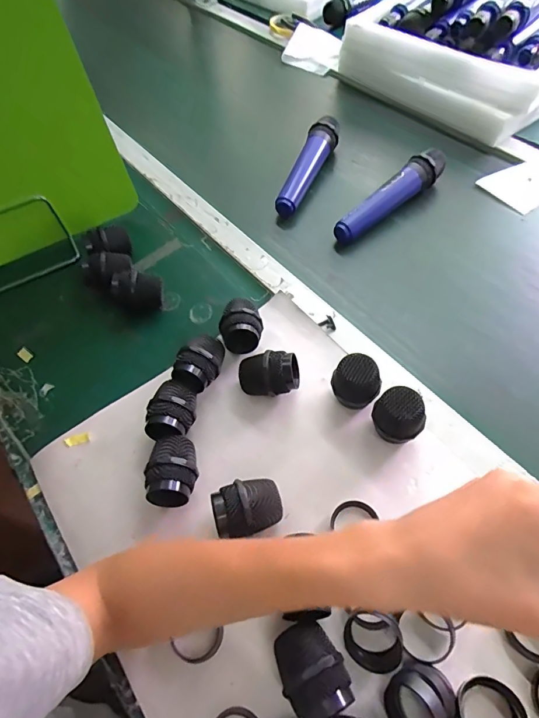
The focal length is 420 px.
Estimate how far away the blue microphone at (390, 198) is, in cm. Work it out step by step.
Edge pixels: (338, 244), (442, 153)
Real span across the line of sight: about 19.3 cm
Span in the image = sqrt((442 - 338)^2 + (244 - 153)^2) = 138 px
Distance = focal length * real span / span in the image = 420 * 19.3 / 138 = 58.7 cm
